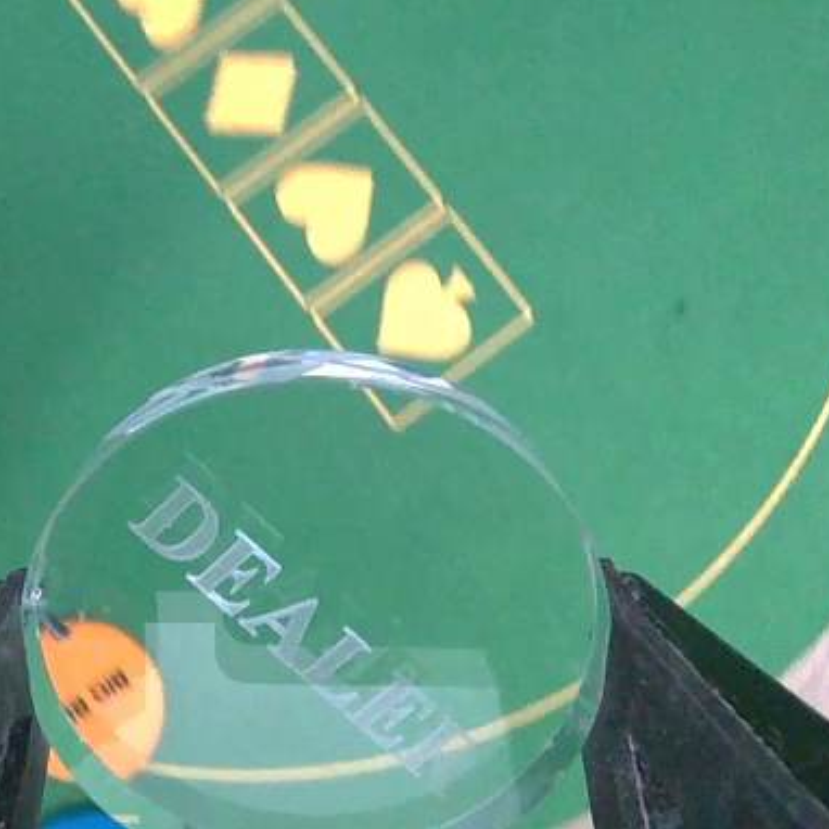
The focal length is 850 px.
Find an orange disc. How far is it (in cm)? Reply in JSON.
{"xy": [107, 678], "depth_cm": 8.9}
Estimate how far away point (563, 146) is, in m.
0.27
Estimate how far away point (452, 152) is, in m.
0.27
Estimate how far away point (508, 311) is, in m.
0.27
